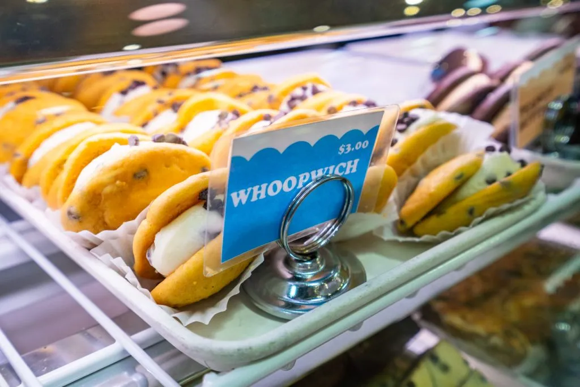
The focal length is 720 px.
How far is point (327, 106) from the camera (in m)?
0.456
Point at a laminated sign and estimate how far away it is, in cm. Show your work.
Position in the image: (290, 173)
Edge pixels: (207, 235), (396, 108)
Apparent span = √((396 - 207)² + (235 - 108)²) = 228 px
Physical span ≈ 10.3 cm
Depth = focal length · physical span / apparent span = 720 · 10.3 / 228 = 32.5 cm
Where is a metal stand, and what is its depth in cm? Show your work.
Position in the image: (306, 264)
Edge pixels: (272, 314), (354, 190)
Apparent span = √((354 - 272)² + (314 - 190)²) = 149 px
Physical span ≈ 7.3 cm
Depth = focal length · physical span / apparent span = 720 · 7.3 / 149 = 35.3 cm
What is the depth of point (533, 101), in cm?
50.2
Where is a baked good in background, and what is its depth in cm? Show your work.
Position in the image: (127, 182)
Edge pixels: (62, 218), (193, 148)
Apparent span = √((193 - 62)² + (218 - 148)²) = 149 px
Physical span ≈ 7.4 cm
Depth = focal length · physical span / apparent span = 720 · 7.4 / 149 = 35.8 cm
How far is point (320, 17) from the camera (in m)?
0.343
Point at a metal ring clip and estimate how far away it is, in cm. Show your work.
Position in the image: (326, 229)
Edge pixels: (289, 255), (345, 178)
Apparent span = √((345 - 289)² + (255 - 178)²) = 95 px
Physical span ≈ 4.6 cm
Depth = focal length · physical span / apparent span = 720 · 4.6 / 95 = 34.9 cm
